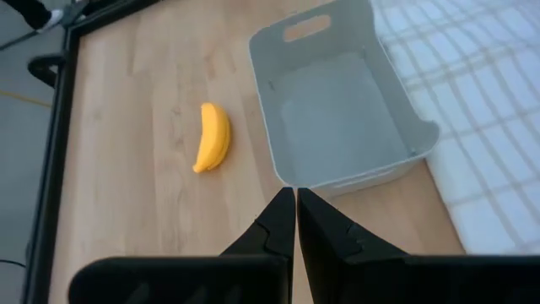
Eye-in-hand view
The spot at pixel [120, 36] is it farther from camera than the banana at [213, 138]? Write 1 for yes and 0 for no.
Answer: 1
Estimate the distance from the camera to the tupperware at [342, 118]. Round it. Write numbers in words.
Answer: Thirteen inches
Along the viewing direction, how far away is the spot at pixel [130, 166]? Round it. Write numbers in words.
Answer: Fifteen inches
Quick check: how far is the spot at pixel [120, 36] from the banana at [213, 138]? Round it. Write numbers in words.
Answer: Thirteen inches
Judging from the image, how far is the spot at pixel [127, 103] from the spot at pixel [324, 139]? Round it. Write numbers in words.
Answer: Twelve inches
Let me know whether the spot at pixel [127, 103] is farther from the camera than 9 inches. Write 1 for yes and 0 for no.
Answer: 1
